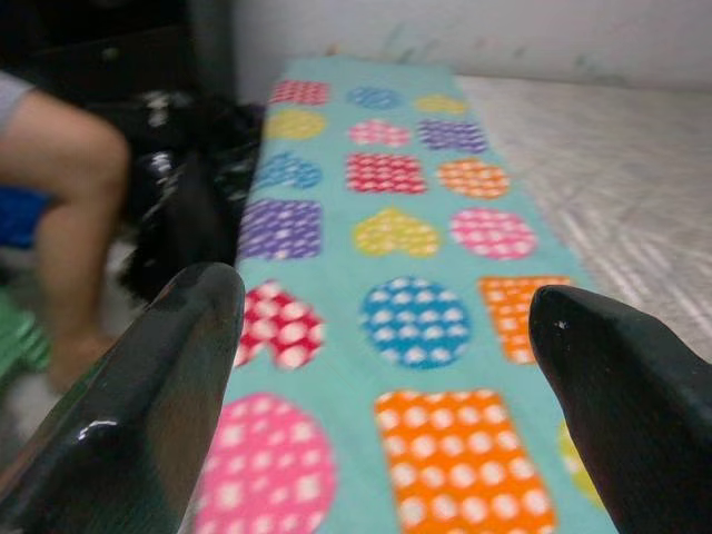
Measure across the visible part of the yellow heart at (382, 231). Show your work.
True size ≈ 12.0 cm
Opposite edges: (354, 230), (436, 234)
Apparent size = √((436 - 354)² + (234 - 230)²) = 82 px
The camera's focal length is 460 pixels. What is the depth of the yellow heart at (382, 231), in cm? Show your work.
Distance from the camera = focal length · true size / apparent size = 460 · 12.0 / 82 = 67.3 cm
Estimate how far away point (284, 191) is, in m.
0.719
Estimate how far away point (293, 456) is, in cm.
39.2
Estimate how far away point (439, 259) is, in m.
0.622
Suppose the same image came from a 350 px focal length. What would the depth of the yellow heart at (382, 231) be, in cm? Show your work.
Distance from the camera = focal length · true size / apparent size = 350 · 12.0 / 82 = 51.2 cm
